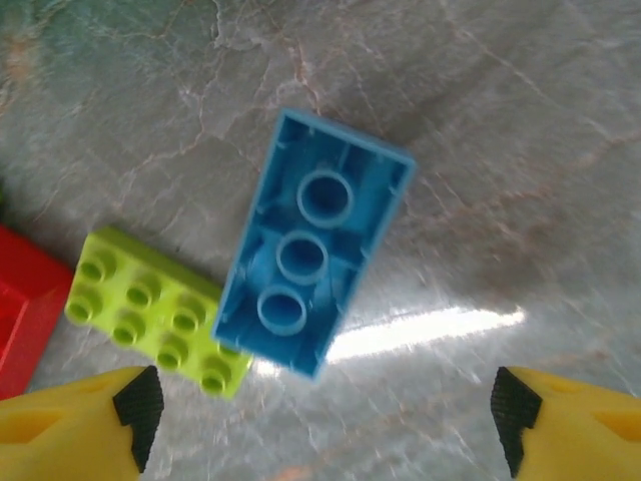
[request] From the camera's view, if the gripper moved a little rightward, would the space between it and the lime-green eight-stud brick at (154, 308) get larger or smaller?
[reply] Larger.
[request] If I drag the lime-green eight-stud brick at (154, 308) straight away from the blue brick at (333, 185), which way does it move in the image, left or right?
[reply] Left.
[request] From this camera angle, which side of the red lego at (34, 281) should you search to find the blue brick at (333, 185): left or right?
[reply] Right.
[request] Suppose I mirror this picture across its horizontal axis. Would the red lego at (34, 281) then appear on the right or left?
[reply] Left.
